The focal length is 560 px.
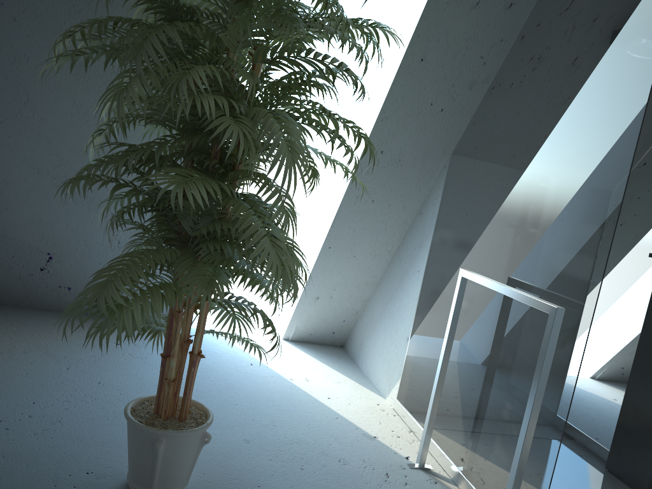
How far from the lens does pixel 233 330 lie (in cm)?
225

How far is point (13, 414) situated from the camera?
2.14 metres

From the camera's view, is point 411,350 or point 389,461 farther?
point 411,350

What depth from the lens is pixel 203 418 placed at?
1.87m

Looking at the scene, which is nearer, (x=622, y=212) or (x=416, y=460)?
(x=416, y=460)

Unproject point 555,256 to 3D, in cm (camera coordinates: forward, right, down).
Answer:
(195, 79, 4)

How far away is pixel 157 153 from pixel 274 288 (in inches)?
19.6

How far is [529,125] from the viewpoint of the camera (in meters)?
2.23

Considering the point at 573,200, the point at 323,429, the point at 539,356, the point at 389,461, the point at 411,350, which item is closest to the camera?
the point at 539,356

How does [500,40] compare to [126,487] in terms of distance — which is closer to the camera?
[126,487]

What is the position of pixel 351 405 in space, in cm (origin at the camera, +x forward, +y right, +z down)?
(292, 13, 83)

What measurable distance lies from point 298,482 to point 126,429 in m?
0.71

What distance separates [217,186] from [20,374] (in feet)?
5.47

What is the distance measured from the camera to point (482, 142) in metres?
2.57

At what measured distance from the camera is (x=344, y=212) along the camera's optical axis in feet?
10.1

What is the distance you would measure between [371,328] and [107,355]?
5.00ft

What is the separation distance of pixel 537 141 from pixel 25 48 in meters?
2.09

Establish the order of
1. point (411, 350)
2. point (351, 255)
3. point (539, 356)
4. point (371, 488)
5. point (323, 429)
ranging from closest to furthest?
point (539, 356) → point (371, 488) → point (323, 429) → point (411, 350) → point (351, 255)

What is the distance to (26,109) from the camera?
252cm

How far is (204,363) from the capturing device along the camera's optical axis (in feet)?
10.2

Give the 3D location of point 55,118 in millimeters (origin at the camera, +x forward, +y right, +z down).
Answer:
(2557, -1227, -570)

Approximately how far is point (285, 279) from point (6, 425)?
1331 millimetres

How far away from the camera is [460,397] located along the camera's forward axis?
2.38 meters
